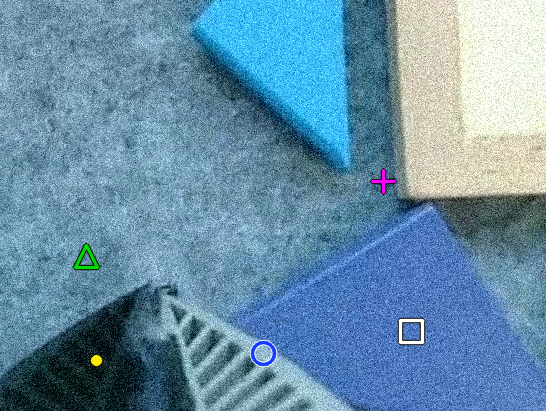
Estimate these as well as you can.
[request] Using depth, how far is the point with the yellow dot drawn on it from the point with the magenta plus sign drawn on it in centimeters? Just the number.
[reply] 5.4
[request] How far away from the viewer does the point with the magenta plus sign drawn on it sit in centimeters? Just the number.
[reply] 12.9
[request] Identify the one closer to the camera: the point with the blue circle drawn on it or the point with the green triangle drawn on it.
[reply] point with the blue circle drawn on it
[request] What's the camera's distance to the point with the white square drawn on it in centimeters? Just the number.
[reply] 11.7
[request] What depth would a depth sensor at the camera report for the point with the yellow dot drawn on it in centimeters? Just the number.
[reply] 10.7
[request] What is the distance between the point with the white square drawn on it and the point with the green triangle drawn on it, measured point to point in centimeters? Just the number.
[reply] 5.3
